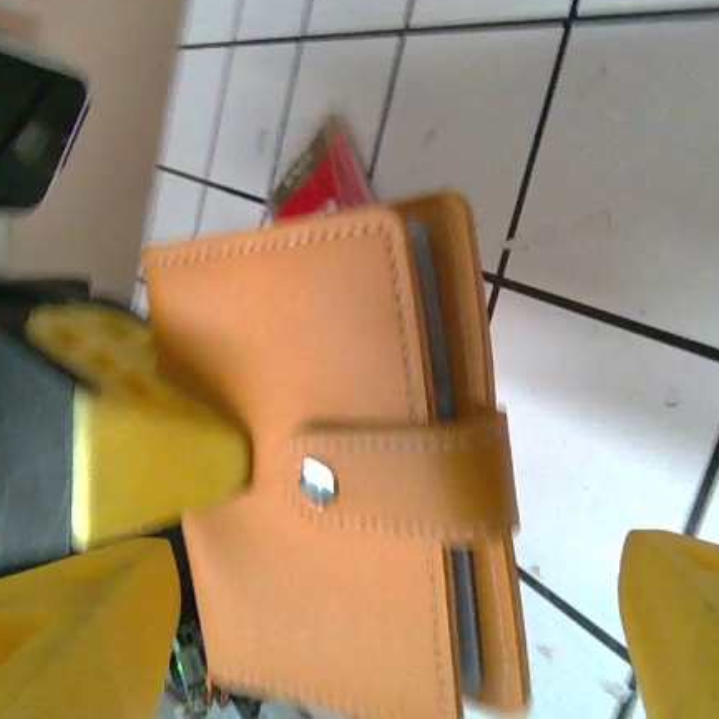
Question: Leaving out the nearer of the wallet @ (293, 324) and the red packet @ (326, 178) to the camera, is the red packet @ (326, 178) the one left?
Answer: yes

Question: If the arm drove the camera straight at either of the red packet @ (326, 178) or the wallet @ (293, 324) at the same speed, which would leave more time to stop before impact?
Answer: the red packet

